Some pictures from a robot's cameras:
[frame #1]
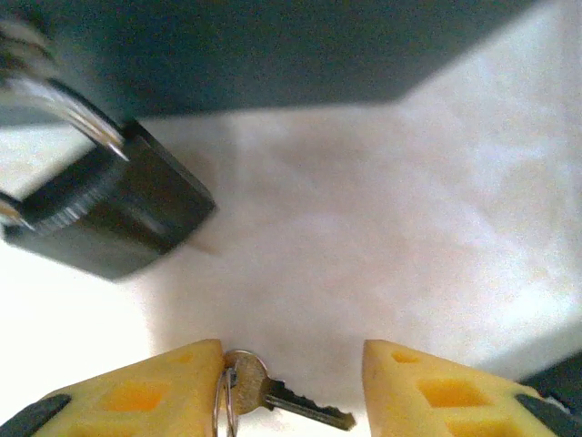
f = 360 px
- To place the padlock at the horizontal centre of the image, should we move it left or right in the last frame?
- right
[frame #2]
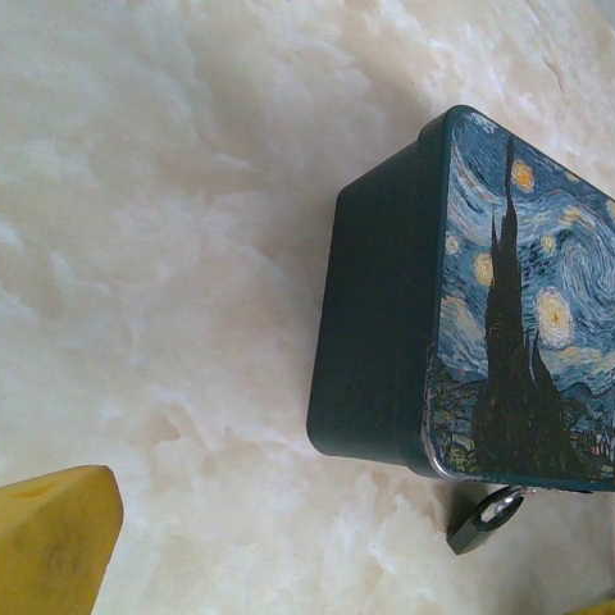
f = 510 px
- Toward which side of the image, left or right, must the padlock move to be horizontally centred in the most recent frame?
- left
